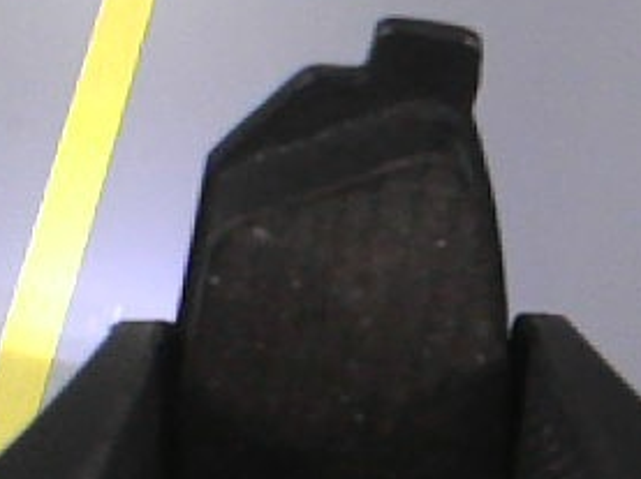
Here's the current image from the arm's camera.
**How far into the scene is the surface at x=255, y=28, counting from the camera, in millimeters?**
1167 mm.

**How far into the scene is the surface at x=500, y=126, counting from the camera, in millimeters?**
1124 mm.

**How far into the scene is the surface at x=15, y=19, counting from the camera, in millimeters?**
1172 mm.

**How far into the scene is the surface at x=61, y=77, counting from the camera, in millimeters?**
1153 mm.

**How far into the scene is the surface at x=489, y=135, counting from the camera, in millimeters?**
1118 mm.

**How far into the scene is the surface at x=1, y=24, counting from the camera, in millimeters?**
1171 mm.

